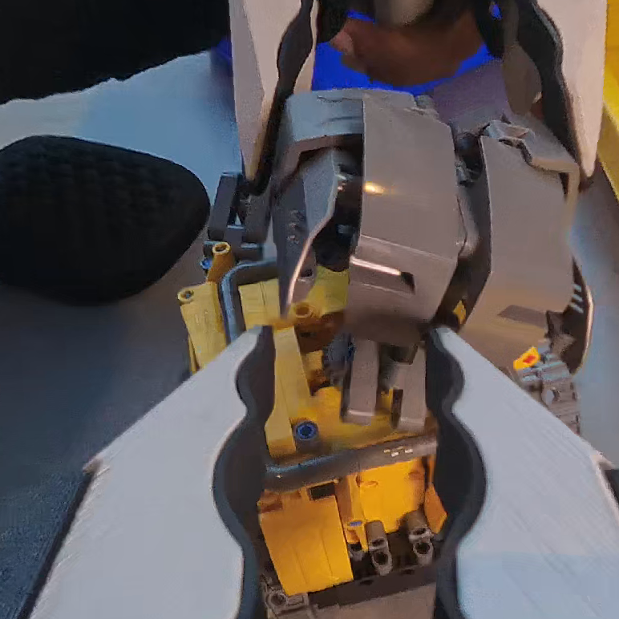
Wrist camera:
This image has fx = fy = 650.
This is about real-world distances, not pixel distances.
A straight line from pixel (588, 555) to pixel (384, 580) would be 7 in long.
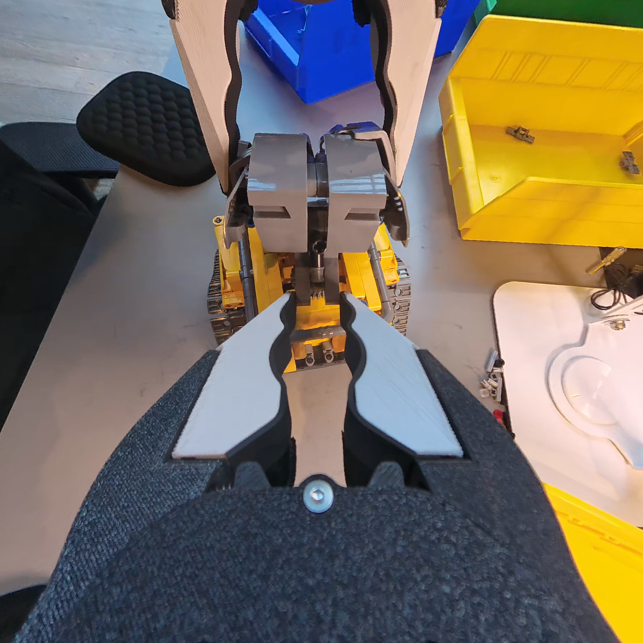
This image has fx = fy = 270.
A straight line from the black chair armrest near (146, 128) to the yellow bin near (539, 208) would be 17 in long.
